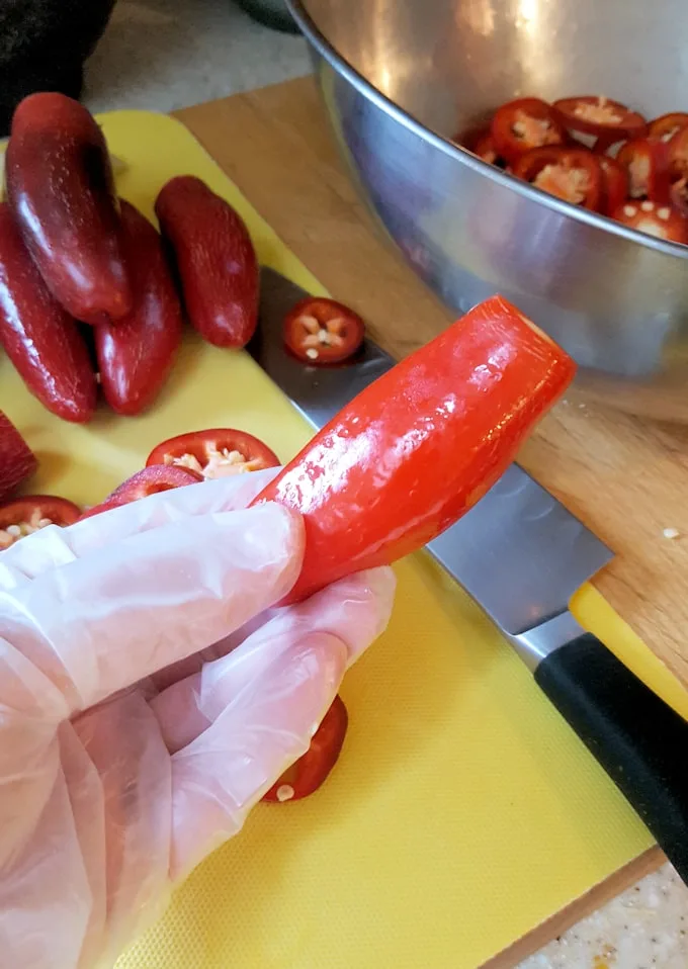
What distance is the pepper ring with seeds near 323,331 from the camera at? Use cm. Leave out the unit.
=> 42.5
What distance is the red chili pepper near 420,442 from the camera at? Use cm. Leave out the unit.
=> 28.8
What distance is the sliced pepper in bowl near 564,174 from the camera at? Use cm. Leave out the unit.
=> 42.4
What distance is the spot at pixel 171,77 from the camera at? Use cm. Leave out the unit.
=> 54.0
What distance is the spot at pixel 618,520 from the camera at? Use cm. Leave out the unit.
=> 38.6
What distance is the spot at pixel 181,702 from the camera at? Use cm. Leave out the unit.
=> 33.1
